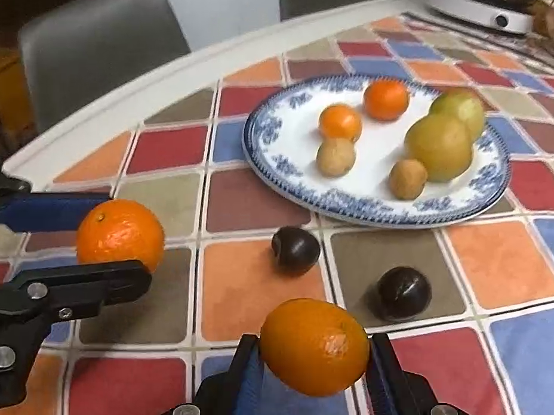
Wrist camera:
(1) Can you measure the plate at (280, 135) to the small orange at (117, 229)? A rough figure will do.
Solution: 7 inches
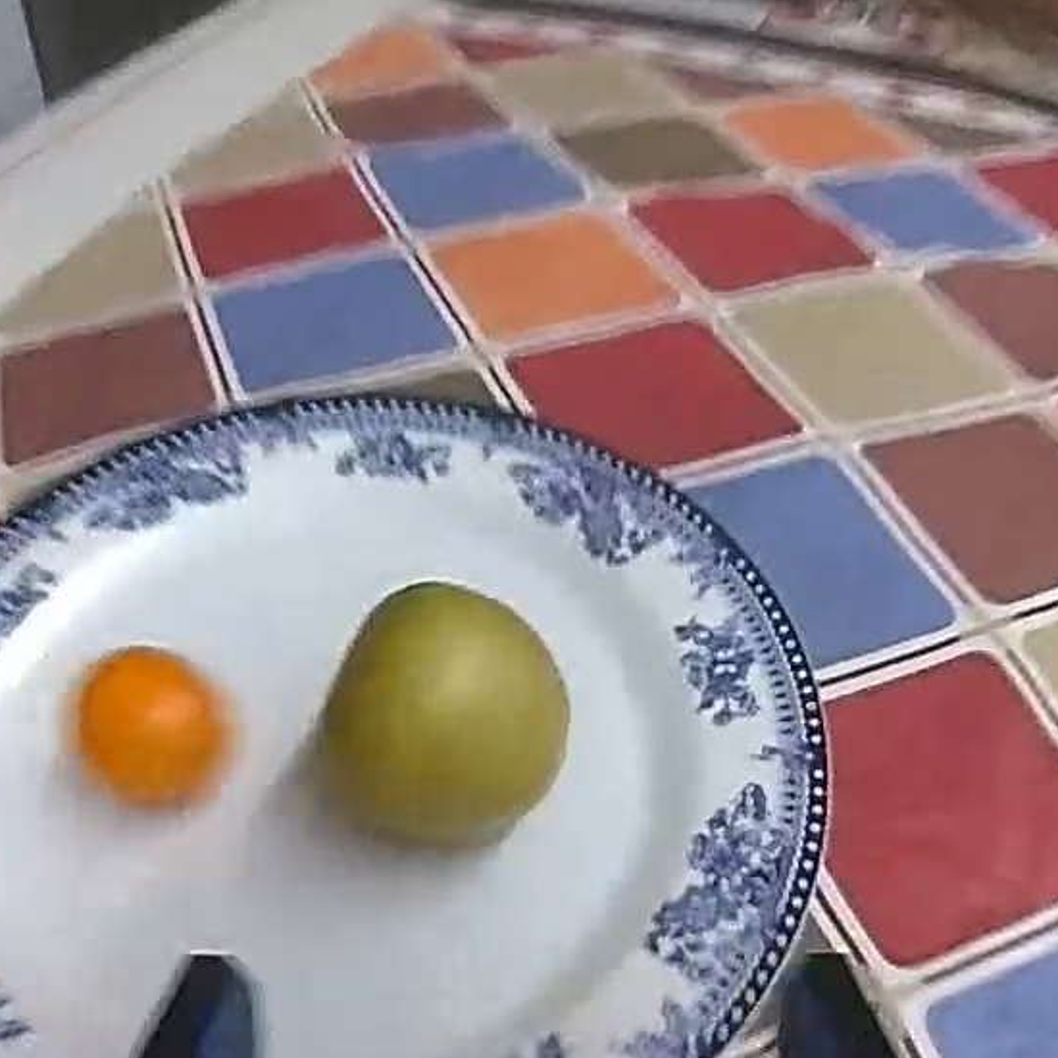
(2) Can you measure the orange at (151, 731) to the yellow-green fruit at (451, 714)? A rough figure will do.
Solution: 3 inches
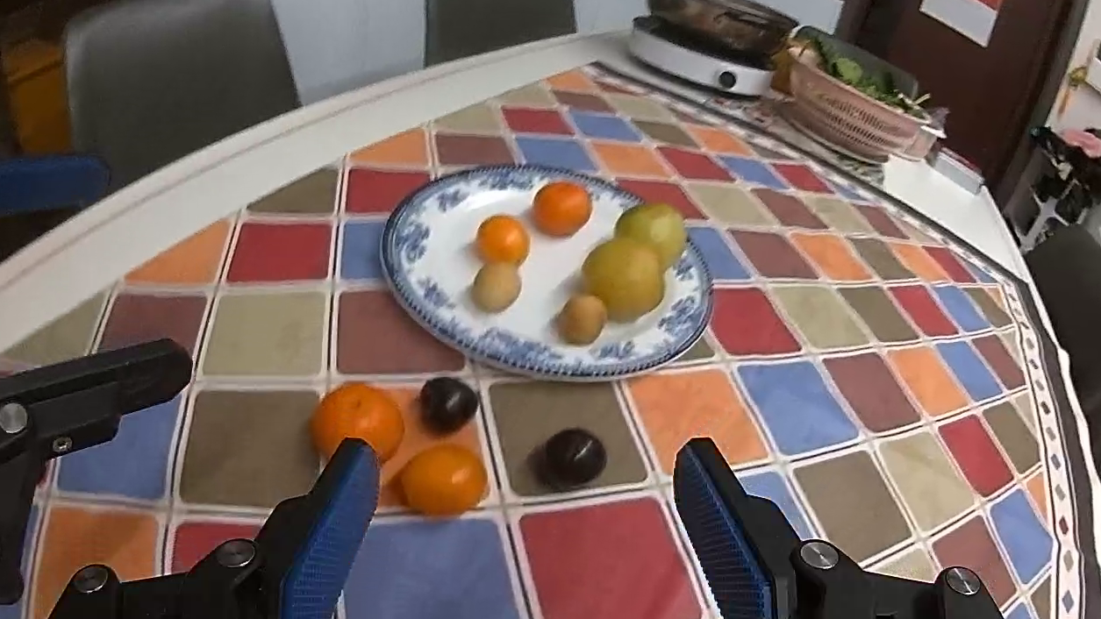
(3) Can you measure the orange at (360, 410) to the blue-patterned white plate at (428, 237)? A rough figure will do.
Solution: 6 inches
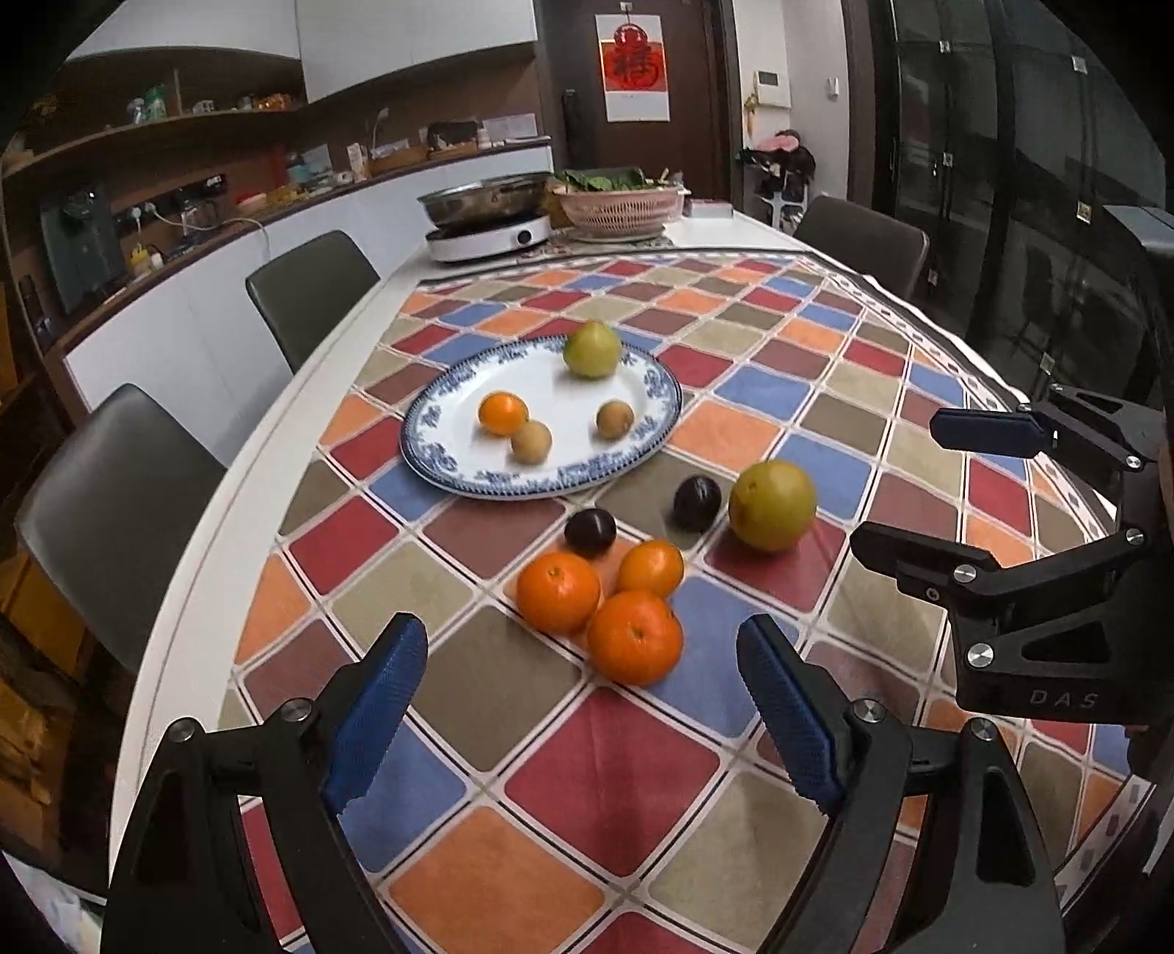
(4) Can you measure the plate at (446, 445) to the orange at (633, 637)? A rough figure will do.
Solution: 8 inches
